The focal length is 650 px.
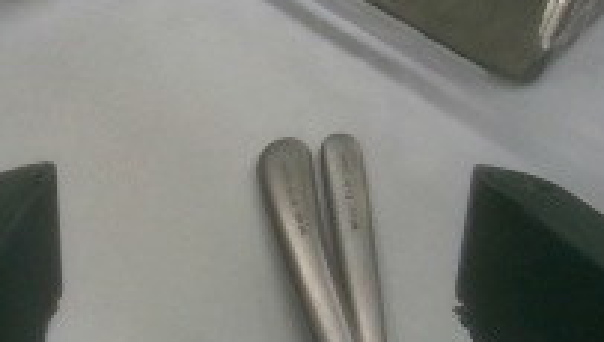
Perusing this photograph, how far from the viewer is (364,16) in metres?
0.256

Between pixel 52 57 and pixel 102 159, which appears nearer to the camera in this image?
pixel 102 159

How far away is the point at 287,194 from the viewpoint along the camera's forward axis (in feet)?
0.663

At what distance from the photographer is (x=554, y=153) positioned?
0.223 meters

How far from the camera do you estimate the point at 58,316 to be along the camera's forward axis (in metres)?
0.180

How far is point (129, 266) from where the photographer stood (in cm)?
19.1

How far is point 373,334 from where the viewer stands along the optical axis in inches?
7.07

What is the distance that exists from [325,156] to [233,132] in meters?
0.033

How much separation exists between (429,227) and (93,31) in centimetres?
14.7

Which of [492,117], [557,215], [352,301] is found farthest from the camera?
[492,117]

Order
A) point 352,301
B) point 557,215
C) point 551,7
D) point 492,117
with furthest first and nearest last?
point 492,117, point 551,7, point 352,301, point 557,215

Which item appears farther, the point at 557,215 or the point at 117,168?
the point at 117,168

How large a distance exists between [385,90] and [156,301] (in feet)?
0.358

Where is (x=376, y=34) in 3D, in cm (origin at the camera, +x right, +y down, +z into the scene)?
(2.7, -5.2, 25.1)

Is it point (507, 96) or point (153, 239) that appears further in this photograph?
point (507, 96)

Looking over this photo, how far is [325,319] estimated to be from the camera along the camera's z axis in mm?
178

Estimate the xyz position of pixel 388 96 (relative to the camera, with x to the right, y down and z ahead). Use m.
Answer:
(0.029, -0.026, 0.234)

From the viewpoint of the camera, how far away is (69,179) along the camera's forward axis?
0.207 meters

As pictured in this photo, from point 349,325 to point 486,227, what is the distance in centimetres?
8.9

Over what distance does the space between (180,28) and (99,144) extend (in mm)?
62

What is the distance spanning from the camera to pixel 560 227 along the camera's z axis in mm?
87

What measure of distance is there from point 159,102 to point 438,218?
10.2 cm

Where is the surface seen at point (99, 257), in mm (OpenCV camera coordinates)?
(-62, 26, 192)
